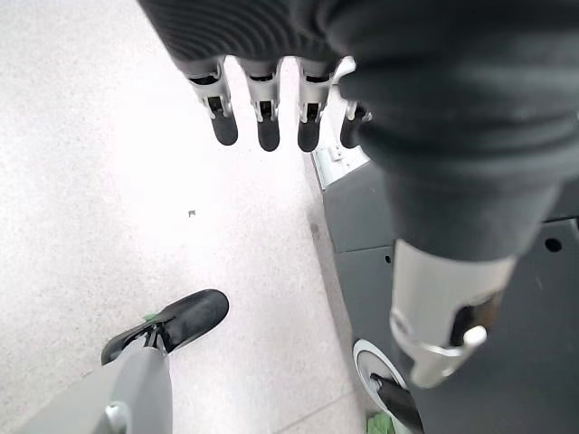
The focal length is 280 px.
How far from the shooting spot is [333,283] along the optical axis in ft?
2.061

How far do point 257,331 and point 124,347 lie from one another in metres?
0.222

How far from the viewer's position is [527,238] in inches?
2.48

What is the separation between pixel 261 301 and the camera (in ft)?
1.848

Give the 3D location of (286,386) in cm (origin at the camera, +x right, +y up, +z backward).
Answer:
(-1.9, -29.6, -55.0)

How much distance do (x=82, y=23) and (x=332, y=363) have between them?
2.748ft

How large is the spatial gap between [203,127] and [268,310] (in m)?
0.401

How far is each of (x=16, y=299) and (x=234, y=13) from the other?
0.576 metres

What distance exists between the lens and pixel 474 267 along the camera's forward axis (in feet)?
0.217

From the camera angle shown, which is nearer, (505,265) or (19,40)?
(505,265)

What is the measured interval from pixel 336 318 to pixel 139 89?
0.617 metres

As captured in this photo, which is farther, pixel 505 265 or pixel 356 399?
pixel 356 399

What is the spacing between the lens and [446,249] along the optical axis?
0.214 feet

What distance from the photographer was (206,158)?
58.2 centimetres

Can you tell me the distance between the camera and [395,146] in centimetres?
6.0

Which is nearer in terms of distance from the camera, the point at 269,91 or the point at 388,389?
the point at 269,91

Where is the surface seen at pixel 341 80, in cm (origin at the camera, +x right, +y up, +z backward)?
(1.1, 3.6, -6.6)

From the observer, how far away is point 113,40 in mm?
556

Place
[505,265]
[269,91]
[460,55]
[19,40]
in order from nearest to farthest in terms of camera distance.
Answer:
[460,55]
[505,265]
[269,91]
[19,40]

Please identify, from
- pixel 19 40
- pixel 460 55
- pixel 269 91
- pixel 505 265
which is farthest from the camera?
pixel 19 40

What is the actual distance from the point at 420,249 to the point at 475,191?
0.019m

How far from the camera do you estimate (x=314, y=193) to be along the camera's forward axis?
2.154 ft

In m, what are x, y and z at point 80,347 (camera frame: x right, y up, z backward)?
(-0.343, -0.181, -0.450)
